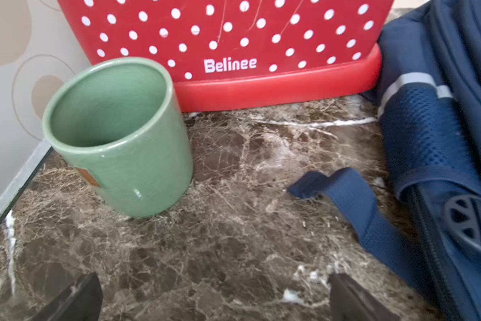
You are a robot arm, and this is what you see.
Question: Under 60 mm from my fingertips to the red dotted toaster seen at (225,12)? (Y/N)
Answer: N

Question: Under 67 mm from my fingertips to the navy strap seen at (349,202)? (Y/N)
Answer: N

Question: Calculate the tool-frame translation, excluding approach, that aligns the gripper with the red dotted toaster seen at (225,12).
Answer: right by 9 mm and up by 93 mm

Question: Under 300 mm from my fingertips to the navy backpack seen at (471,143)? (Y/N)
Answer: Y

